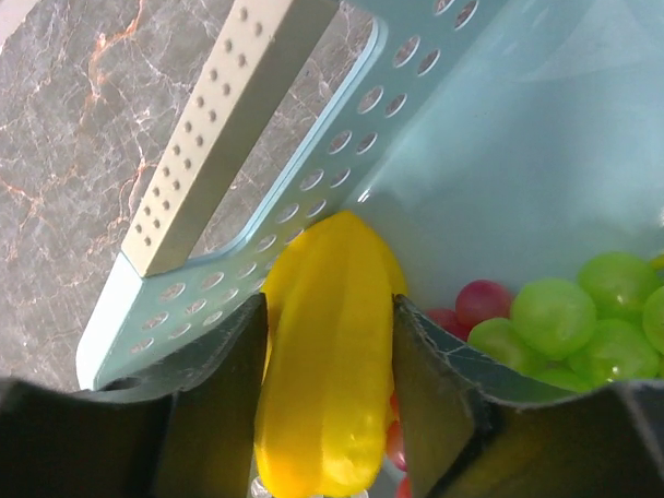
If I drew a straight line from the long yellow fruit seen at (328,393) to the point at (512,25), how long would it be? Answer in a sentence.
In the real scene, the long yellow fruit seen at (328,393) and the point at (512,25) are separated by 117mm, point to point.
Along the viewing direction, how far away is the long yellow fruit seen at (328,393)? Answer in a sentence.
In this image, the depth of the long yellow fruit seen at (328,393) is roughly 114mm.
Which is the more distant of the point at (246,20) and the point at (389,422)? Answer in a sentence.
For the point at (246,20) versus the point at (389,422), the deeper object is the point at (389,422).
Give the depth of the point at (303,85) relative to the camera. Answer in a sentence.
From where the picture was taken, the point at (303,85) is about 167mm away.
Distance of the point at (512,25) from the lens? Answer in a sentence.
The range from the camera to the point at (512,25) is 122mm.
How far is the point at (457,461) from where the picture was taken? Answer in a sentence.
The distance from the camera to the point at (457,461) is 69mm.
Please report the distance between the lens and the point at (612,410). Answer in a sentence.
The photo places the point at (612,410) at a depth of 36mm.
The point at (389,422) and the point at (246,20): distance? Answer in a sentence.
The point at (246,20) lies at a distance from the point at (389,422) of about 108mm.
